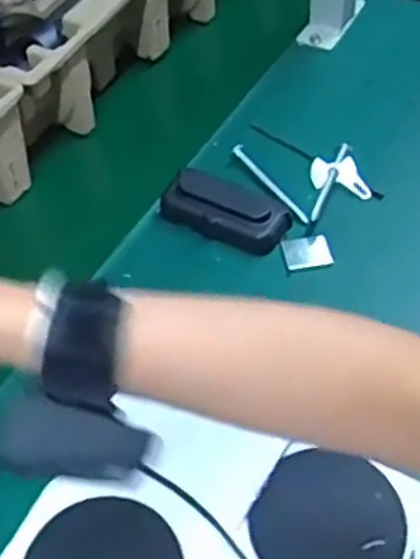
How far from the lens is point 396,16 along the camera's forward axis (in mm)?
854

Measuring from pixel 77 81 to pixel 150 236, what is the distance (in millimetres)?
165

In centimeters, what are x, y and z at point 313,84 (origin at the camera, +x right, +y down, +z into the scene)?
(10.4, -19.5, 79.4)

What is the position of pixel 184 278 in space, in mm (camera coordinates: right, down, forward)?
(-21, -1, 667)

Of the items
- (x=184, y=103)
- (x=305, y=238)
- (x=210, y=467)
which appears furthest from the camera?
(x=184, y=103)

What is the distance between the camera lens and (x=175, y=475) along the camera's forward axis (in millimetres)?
484

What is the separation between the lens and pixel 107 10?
69.6 centimetres

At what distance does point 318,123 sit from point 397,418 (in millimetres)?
435

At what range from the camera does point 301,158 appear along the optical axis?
27.96 inches

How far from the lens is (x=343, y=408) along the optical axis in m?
0.365

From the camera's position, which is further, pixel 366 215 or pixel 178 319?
pixel 366 215

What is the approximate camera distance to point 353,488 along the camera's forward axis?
0.507 metres

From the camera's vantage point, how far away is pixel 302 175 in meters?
0.696

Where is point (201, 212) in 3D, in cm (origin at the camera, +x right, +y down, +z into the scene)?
(-0.7, -5.5, 65.6)

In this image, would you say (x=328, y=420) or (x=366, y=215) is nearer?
(x=328, y=420)

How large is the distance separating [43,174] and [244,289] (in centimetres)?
24.6

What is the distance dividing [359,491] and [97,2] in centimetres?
46.6

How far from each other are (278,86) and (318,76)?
45mm

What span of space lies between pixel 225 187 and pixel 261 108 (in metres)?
0.134

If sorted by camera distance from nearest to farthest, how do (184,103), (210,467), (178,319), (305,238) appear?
(178,319), (210,467), (305,238), (184,103)

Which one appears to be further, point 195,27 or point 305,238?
point 195,27

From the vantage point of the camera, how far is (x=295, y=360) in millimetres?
361

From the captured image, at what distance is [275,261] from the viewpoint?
0.652 metres
